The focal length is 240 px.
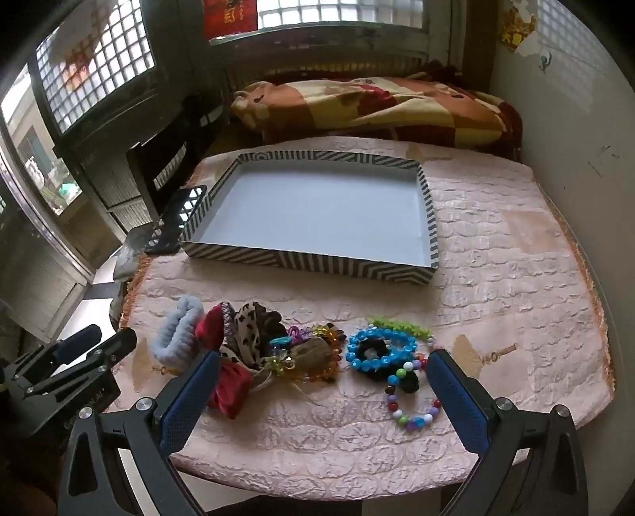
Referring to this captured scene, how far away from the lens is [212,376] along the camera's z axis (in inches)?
3.93

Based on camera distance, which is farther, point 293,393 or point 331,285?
point 331,285

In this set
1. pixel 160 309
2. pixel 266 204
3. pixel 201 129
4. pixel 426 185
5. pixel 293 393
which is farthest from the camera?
pixel 201 129

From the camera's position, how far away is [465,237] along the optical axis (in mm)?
305

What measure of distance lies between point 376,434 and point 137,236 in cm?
99.0

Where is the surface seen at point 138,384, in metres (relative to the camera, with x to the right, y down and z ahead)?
(-0.221, 0.126, 0.218)

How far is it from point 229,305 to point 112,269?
1.97 metres

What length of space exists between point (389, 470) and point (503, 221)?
15.72 inches

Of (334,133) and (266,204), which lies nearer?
(266,204)

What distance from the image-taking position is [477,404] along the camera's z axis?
0.06m

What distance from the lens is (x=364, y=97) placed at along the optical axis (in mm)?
381

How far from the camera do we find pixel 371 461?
0.17 m

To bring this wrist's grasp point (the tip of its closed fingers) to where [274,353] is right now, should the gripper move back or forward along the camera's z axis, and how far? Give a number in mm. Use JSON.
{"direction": "forward", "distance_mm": 84}

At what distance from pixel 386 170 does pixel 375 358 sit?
1.001 feet

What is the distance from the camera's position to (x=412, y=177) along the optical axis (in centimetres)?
36.4

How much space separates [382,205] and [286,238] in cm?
14.9

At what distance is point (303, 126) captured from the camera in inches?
16.17

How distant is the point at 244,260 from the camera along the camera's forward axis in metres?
0.29

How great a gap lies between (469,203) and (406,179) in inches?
4.56

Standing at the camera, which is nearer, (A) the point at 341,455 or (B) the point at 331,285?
(A) the point at 341,455

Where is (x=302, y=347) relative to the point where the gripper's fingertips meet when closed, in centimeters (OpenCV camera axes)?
(-1.7, 2.5, 9.2)

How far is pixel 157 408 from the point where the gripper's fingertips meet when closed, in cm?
8.8

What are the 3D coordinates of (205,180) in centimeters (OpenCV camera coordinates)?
(-22.5, -19.9, 41.6)

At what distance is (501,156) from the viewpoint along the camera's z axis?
1.325ft

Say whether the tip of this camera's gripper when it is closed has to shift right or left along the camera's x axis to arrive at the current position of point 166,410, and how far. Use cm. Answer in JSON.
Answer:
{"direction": "left", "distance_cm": 5.3}

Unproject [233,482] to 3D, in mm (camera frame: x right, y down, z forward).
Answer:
(-81, 190, 162)

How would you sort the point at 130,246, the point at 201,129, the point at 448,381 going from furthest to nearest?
the point at 130,246
the point at 201,129
the point at 448,381
